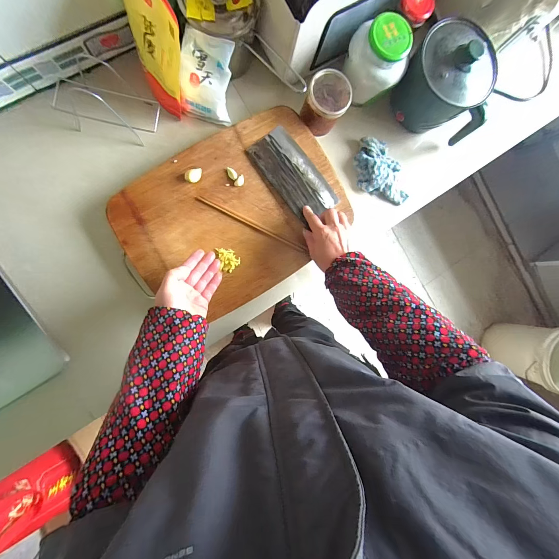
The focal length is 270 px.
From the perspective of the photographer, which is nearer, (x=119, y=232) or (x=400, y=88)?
(x=119, y=232)

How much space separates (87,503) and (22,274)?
1.394ft

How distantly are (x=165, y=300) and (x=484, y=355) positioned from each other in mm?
420

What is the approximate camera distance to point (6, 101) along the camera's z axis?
489 mm

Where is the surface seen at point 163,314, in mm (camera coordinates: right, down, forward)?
(-162, 49, 381)

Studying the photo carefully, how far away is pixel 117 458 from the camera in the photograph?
0.981 ft

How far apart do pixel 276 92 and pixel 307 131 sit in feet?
0.42

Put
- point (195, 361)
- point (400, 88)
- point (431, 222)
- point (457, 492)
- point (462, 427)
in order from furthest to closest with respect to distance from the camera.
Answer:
1. point (431, 222)
2. point (400, 88)
3. point (195, 361)
4. point (462, 427)
5. point (457, 492)

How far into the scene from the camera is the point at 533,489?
0.517 ft

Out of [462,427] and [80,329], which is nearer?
[462,427]

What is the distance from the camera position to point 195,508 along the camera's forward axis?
186 mm

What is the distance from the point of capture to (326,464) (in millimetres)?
191

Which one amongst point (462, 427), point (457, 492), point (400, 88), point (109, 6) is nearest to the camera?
point (457, 492)

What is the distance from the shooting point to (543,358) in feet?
4.41

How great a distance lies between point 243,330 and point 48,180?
2.967 ft

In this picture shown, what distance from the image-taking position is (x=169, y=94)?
49.8cm

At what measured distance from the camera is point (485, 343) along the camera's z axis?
1600mm

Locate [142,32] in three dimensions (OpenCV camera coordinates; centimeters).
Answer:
(-21.8, -39.4, 43.5)

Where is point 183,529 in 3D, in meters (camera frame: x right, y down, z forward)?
(-0.061, 0.161, 0.175)

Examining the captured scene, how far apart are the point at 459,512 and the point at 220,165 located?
559mm

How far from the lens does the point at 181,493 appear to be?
0.648ft

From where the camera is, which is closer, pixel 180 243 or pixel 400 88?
pixel 180 243

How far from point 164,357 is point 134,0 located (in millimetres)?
515
